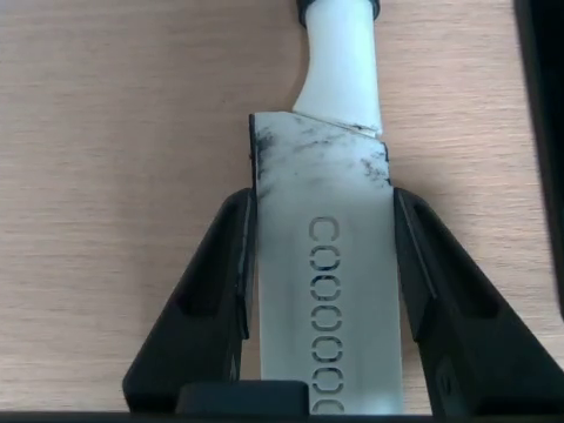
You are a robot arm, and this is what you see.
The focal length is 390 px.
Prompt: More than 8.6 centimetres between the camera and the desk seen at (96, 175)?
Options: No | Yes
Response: Yes

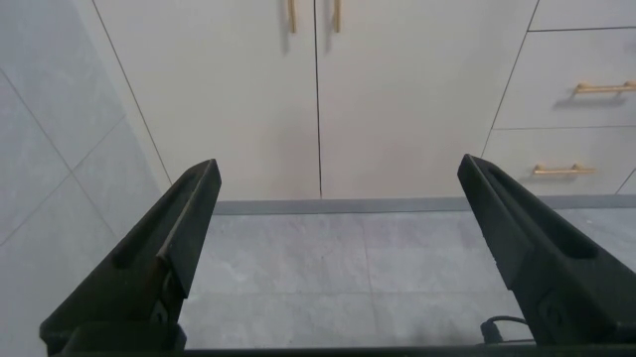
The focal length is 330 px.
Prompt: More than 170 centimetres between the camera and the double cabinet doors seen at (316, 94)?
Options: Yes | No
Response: No

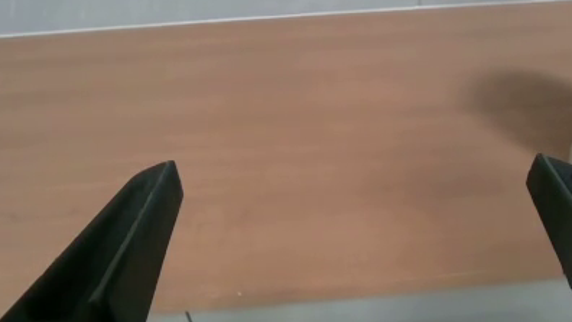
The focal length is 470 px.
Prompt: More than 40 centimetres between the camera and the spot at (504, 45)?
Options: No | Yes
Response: Yes

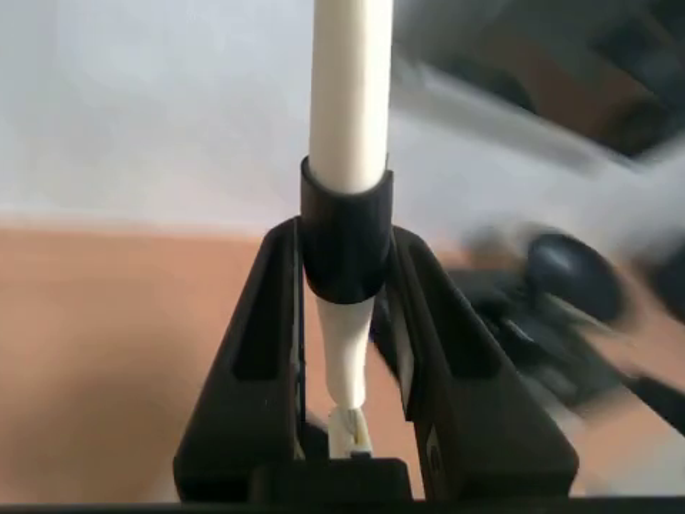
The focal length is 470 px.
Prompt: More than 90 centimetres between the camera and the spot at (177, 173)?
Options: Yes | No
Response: No

